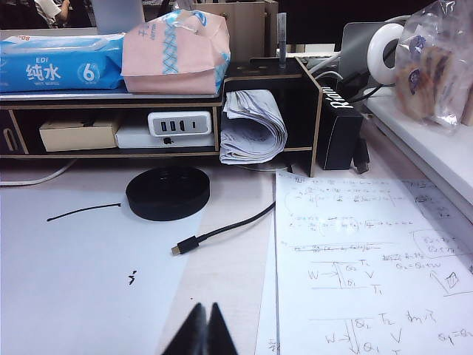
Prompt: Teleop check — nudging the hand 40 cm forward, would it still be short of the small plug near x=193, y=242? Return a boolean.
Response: False

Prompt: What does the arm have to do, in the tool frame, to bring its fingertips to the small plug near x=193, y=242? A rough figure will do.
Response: 4 cm left, 15 cm down, 19 cm forward

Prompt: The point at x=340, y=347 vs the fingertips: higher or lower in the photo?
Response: Lower

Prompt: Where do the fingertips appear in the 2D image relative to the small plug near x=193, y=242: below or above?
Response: Below

